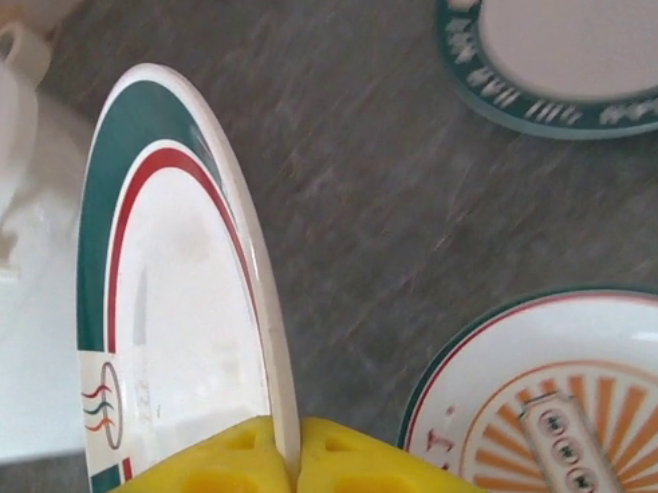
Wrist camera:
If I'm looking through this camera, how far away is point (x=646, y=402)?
It's 229 millimetres away.
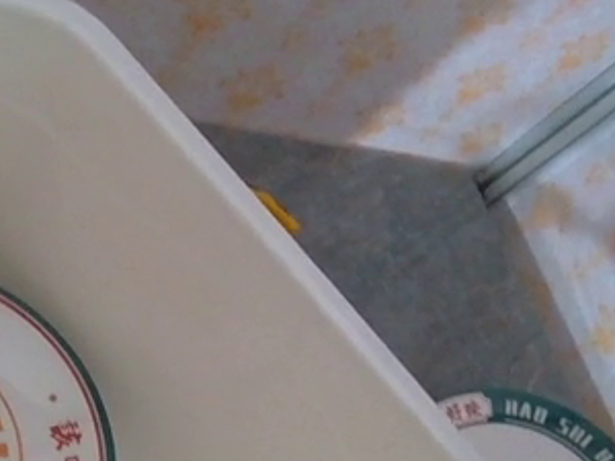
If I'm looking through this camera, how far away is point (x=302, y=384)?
It's 337 millimetres away.
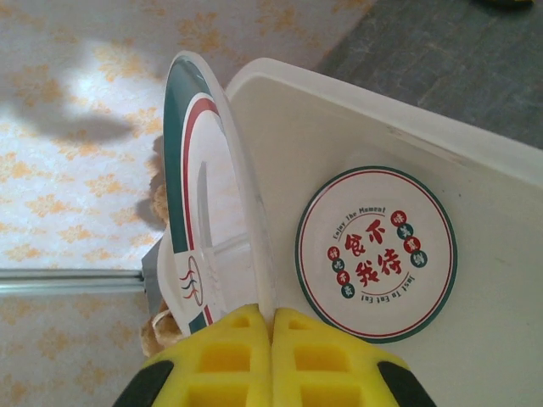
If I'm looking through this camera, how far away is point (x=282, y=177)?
It's 359 millimetres away.
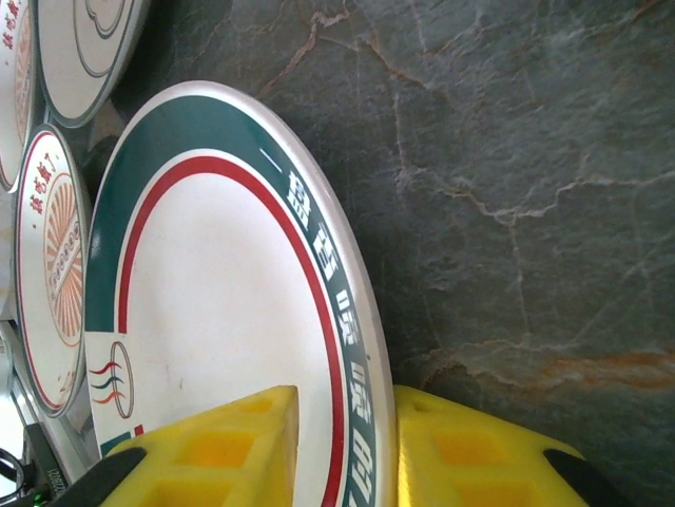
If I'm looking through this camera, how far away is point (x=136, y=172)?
It's 162 millimetres away.
